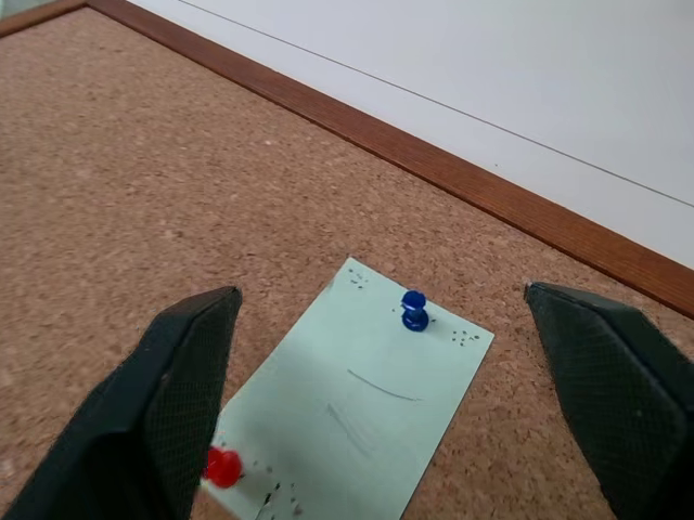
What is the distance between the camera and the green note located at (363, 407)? 0.11m
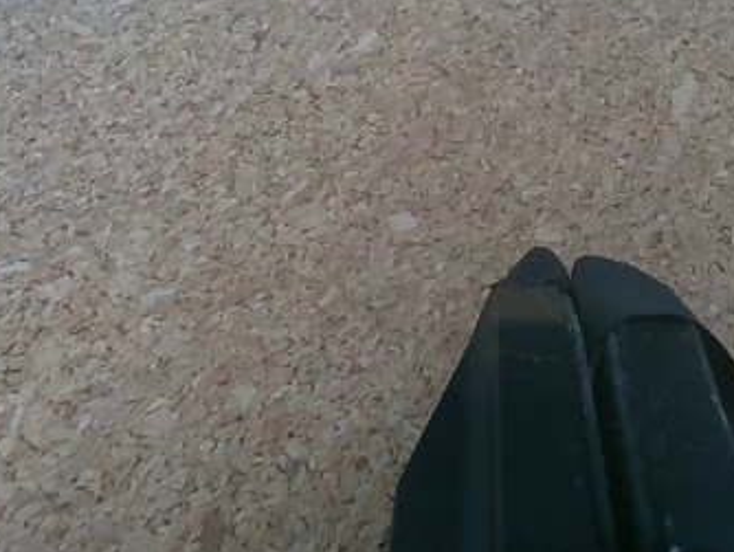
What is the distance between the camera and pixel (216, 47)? 0.14m
